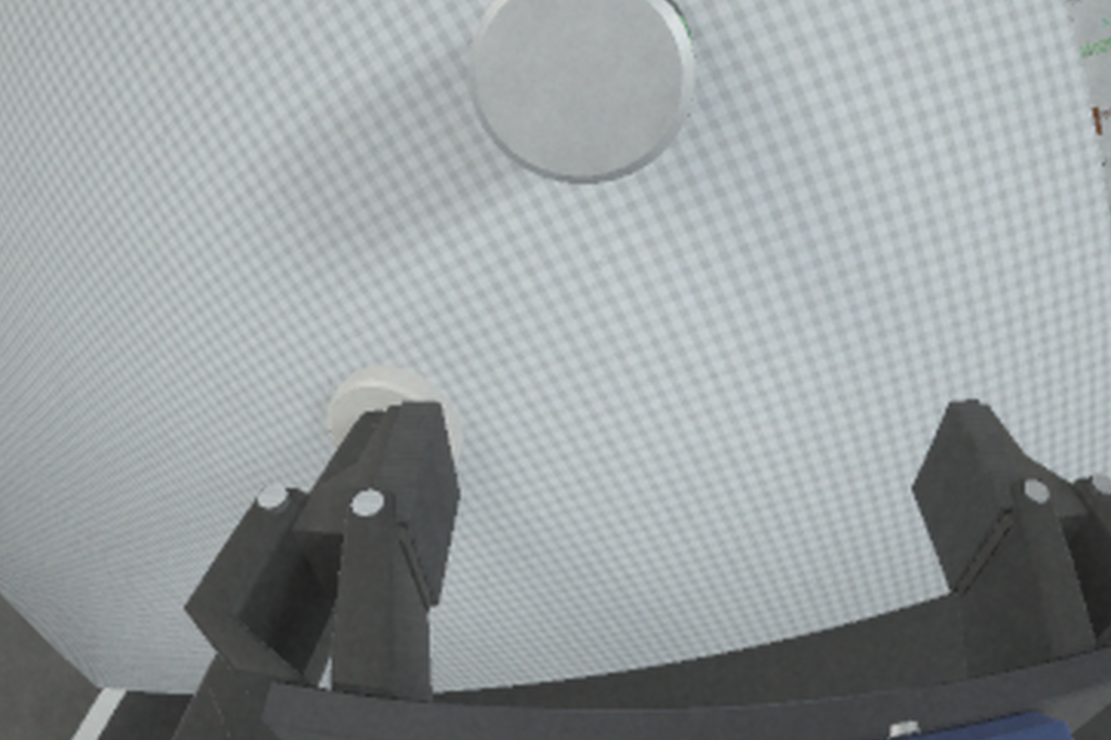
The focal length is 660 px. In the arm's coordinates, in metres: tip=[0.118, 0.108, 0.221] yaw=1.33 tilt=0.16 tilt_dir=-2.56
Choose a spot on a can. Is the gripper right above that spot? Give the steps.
Can: pixel (581, 72)
Spot straight below the gripper: (694, 145)
Error right in the image ~ -0.038 m
Error up in the image ~ 0.048 m
Image right, in the arm's axes = (cos(yaw), sin(yaw)) = (cos(1.33), sin(1.33)) = (0.238, 0.971)
Image up, in the arm's axes = (-sin(yaw), cos(yaw)) = (-0.971, 0.238)
Move = error right * image right + error up * image up = -0.038 * (0.238, 0.971) + 0.048 * (-0.971, 0.238) = (-0.056, -0.025) m
Target = tip + move = (0.118, 0.108) + (-0.056, -0.025) = (0.062, 0.083) m
Length of the move = sqrt((-0.056)**2 + (-0.025)**2) = 0.061 m
Lined up (within 0.02 m)? 0.061 >= 0.02, so no
